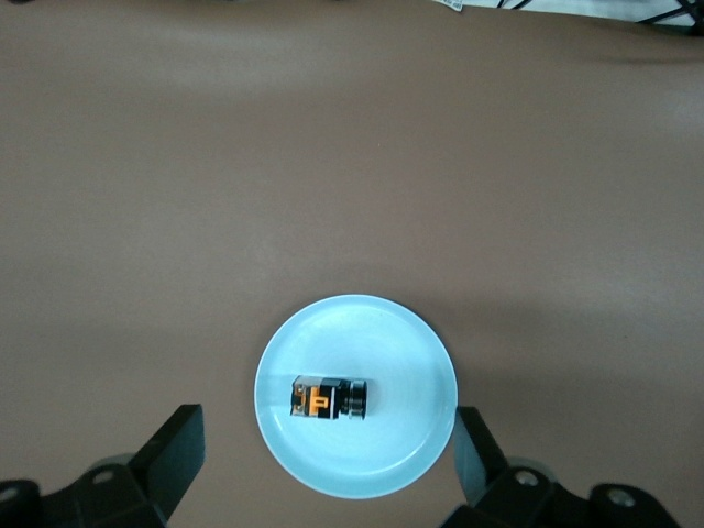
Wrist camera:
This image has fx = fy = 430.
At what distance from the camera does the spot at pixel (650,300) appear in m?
About 0.396m
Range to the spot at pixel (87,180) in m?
About 0.430m
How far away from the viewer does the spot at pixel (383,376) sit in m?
About 0.403m
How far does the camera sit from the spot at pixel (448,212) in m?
About 0.410m
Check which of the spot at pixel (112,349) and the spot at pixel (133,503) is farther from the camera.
The spot at pixel (112,349)
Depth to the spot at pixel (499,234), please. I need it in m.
About 0.406m
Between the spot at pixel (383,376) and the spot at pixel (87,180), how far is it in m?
About 0.356m
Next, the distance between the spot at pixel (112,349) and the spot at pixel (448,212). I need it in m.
About 0.358m
